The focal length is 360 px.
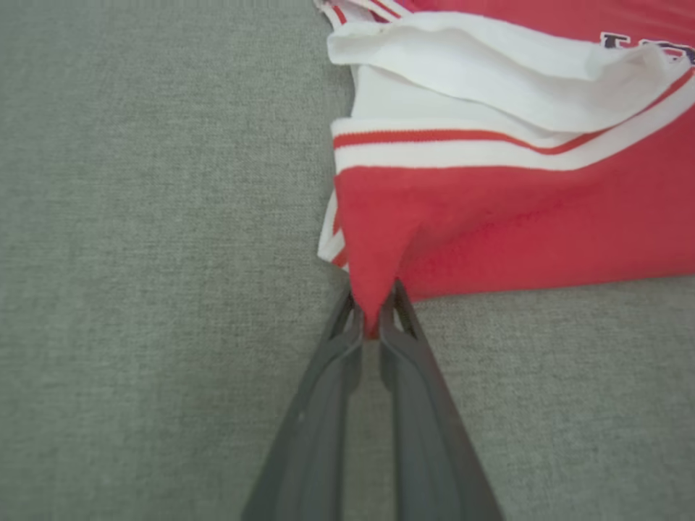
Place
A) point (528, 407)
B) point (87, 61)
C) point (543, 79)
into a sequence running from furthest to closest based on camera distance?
point (87, 61) → point (543, 79) → point (528, 407)

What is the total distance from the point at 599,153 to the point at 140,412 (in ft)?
0.547

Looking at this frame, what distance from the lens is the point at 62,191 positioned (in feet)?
0.389

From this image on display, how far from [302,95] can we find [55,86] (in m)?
0.099

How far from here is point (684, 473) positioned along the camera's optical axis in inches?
3.73

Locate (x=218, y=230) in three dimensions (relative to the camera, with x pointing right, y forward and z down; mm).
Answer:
(-41, 114, -10)

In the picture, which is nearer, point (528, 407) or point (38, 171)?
point (528, 407)

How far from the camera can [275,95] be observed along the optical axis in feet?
0.453

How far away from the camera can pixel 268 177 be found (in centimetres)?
12.2

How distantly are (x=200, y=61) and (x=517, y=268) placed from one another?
149 mm

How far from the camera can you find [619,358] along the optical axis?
0.344 ft

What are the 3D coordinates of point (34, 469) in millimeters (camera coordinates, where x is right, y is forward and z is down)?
(-80, 91, 53)

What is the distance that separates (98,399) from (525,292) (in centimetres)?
12.7

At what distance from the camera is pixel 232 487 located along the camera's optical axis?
0.299ft

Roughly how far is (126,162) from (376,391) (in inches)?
4.44

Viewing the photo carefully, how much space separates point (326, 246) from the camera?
0.109m

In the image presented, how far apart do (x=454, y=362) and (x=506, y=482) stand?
0.034 metres

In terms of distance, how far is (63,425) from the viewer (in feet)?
0.308

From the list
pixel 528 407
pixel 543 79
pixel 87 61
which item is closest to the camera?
pixel 528 407

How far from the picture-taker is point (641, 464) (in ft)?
0.312

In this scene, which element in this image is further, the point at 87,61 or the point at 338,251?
the point at 87,61

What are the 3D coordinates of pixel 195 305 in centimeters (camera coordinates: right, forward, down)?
(-4.4, 10.5, 1.3)

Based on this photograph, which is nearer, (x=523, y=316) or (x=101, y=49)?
(x=523, y=316)
